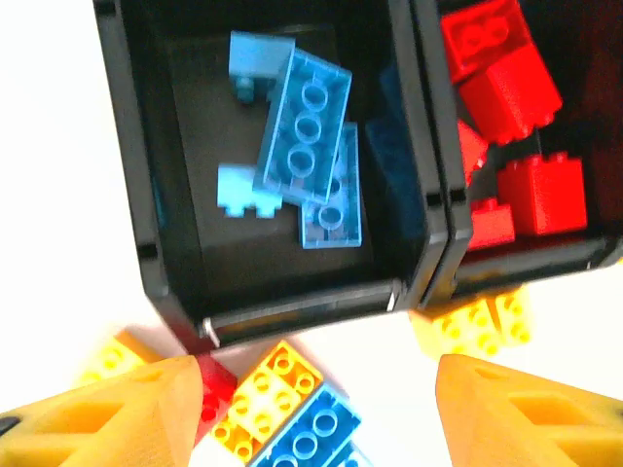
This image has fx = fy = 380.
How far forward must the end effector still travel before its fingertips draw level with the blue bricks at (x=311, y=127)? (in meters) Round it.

Approx. 0.11 m

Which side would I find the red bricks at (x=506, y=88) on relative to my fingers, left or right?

Right

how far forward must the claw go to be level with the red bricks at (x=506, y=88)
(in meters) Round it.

Approx. 0.15 m

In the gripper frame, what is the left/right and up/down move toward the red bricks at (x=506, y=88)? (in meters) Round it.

Right: 0.10 m, up: 0.05 m

